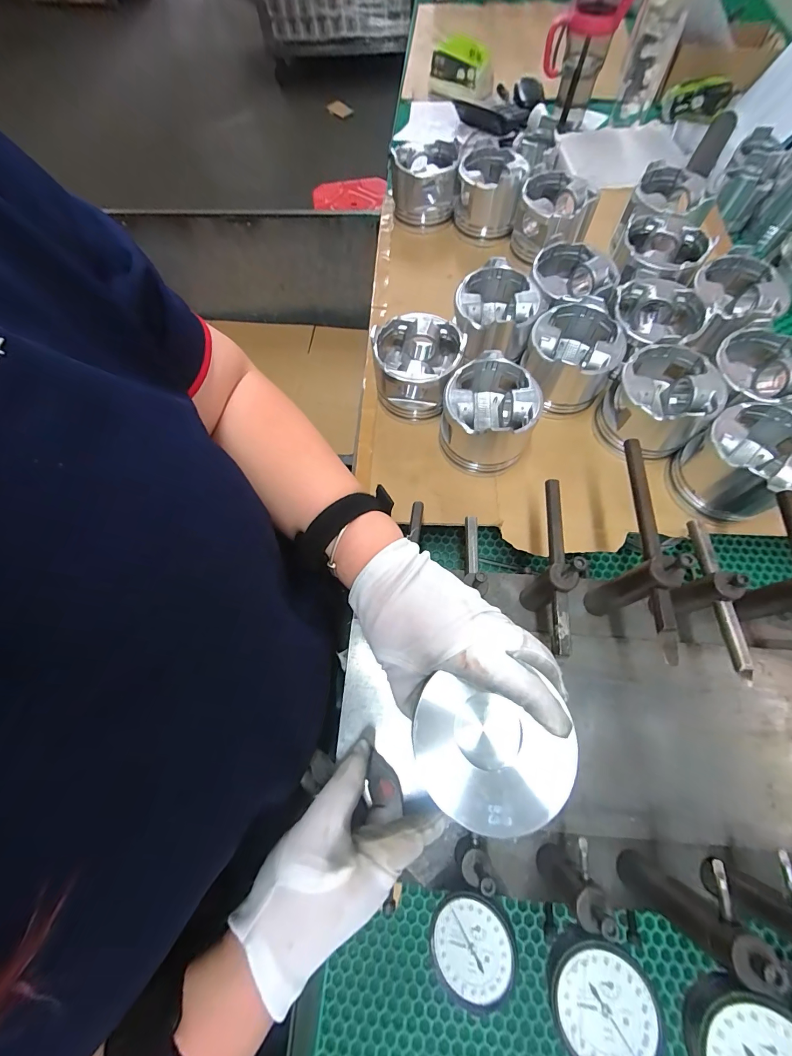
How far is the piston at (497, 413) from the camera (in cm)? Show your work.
Opposite edges: (490, 352), (490, 474)
Real size ≈ 13.5 cm
Apparent size = 474 - 352 = 122 px
Focal length ≈ 380 px
Distance = focal length · real size / apparent size = 380 · 13.5 / 122 = 42.0 cm
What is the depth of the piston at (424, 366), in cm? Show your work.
Opposite edges: (417, 312), (417, 419)
Real size ≈ 12.7 cm
Apparent size = 419 - 312 = 107 px
Distance = focal length · real size / apparent size = 380 · 12.7 / 107 = 45.1 cm
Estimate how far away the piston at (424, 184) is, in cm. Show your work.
Opposite edges: (426, 144), (426, 228)
Real size ≈ 13.6 cm
Apparent size = 228 - 144 = 84 px
Distance = focal length · real size / apparent size = 380 · 13.6 / 84 = 61.5 cm
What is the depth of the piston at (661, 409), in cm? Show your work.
Opposite edges: (610, 446), (707, 358)
Real size ≈ 14.5 cm
Apparent size = √((707 - 610)² + (446 - 358)²) = 131 px
Distance = focal length · real size / apparent size = 380 · 14.5 / 131 = 42.1 cm
